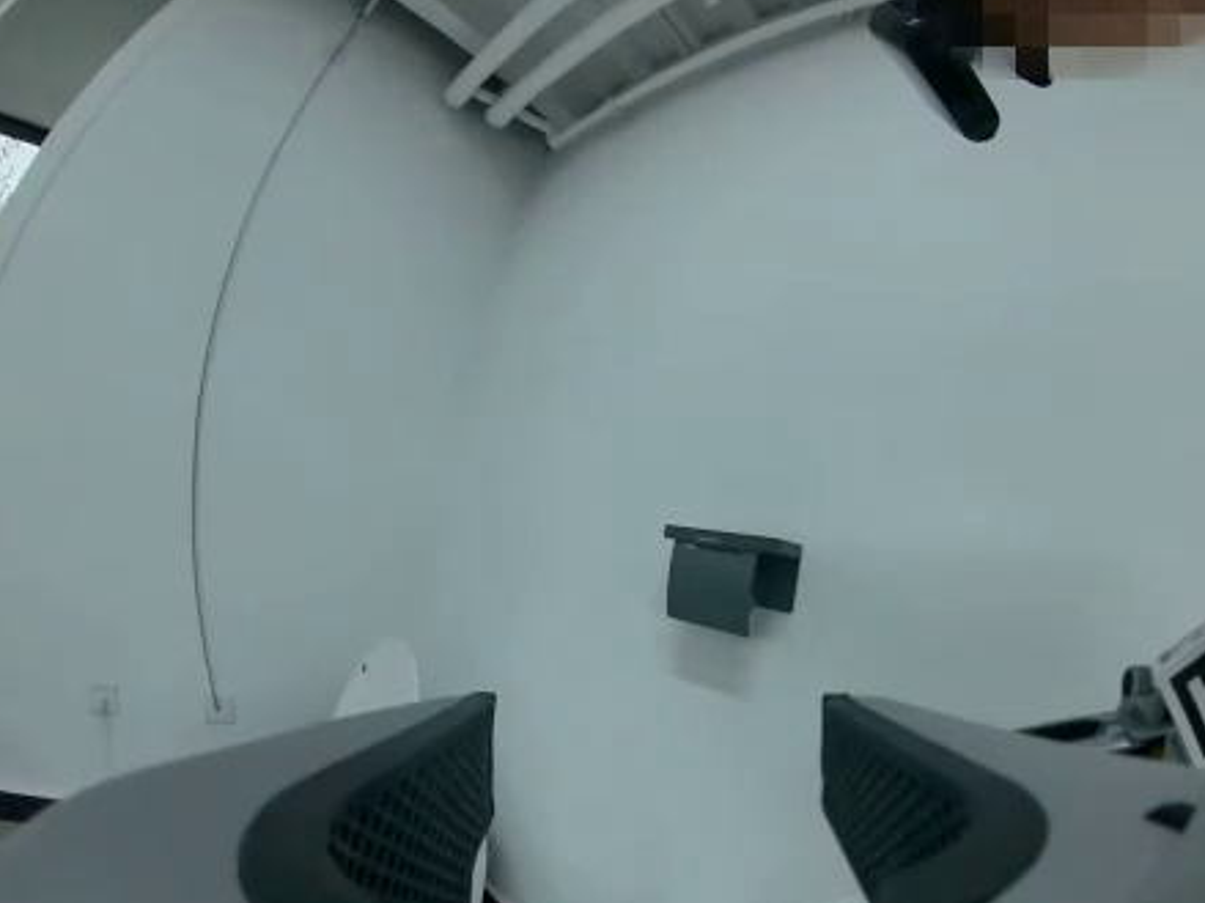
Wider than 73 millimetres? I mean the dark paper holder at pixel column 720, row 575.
yes
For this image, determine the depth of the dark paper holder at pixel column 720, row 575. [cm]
53.4 centimetres
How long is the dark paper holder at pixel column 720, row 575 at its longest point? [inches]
7.2 inches
